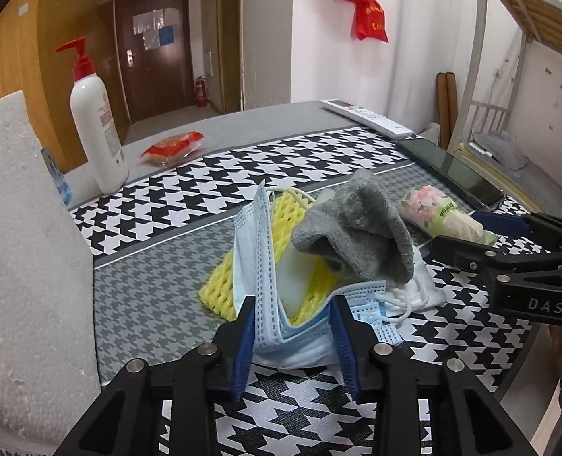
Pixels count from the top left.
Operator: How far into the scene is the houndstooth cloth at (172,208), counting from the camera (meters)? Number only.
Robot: 0.223
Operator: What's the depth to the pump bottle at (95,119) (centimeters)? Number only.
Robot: 19.2
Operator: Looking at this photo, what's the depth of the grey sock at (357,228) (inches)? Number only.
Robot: 4.8
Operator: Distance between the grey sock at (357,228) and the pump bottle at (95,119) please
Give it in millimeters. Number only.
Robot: 275
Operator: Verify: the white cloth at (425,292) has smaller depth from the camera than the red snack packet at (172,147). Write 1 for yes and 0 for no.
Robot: 1
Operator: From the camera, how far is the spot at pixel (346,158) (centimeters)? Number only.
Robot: 28.7
